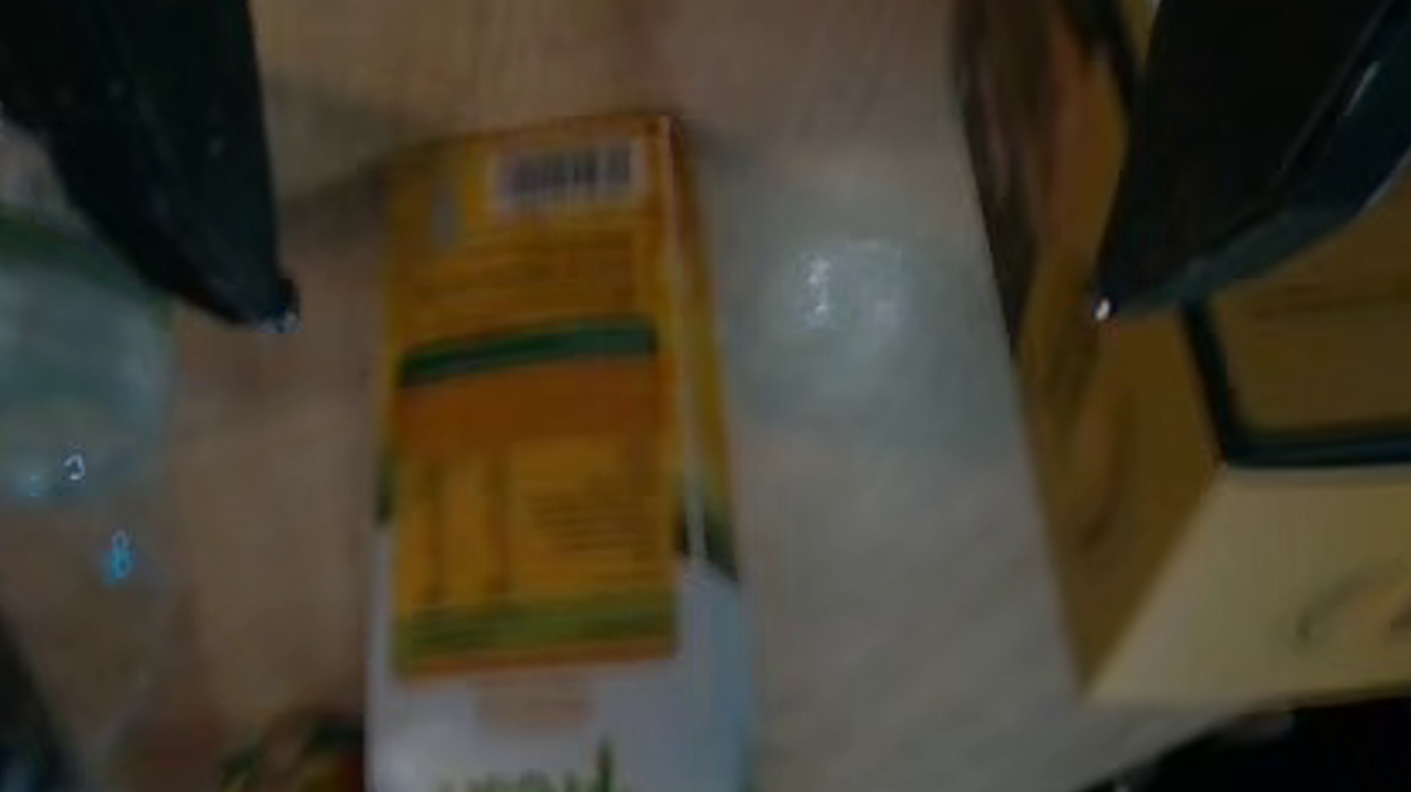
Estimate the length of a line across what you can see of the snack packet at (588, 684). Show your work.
Physical span ≈ 7.3 cm
Edges: (372, 684), (749, 684)
Apparent span = 749 − 372 = 377 px
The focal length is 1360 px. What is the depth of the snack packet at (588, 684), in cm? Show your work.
Depth = focal length × physical span ÷ apparent span = 1360 × 7.3 ÷ 377 = 26.3 cm
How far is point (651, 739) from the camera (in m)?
0.247
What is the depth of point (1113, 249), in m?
0.110
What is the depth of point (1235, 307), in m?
0.171
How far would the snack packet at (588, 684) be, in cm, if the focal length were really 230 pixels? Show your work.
Depth = focal length × physical span ÷ apparent span = 230 × 7.3 ÷ 377 = 4.5 cm
